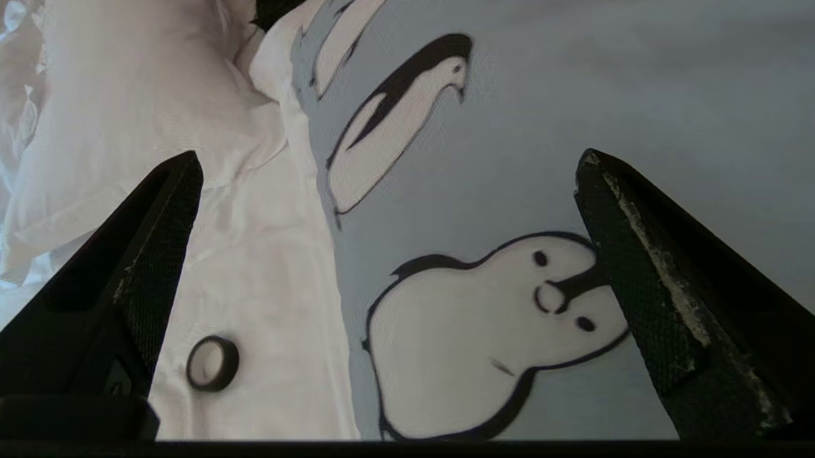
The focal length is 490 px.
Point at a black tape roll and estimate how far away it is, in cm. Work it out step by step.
Location: (212, 363)
Edge pixels: (204, 390), (221, 338)
Apparent span = √((221 − 204)² + (390 − 338)²) = 55 px
Real span ≈ 5.1 cm
Depth = focal length × real span / apparent span = 490 × 5.1 / 55 = 45.4 cm
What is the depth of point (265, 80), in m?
0.747
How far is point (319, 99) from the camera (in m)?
0.343
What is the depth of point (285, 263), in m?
0.546
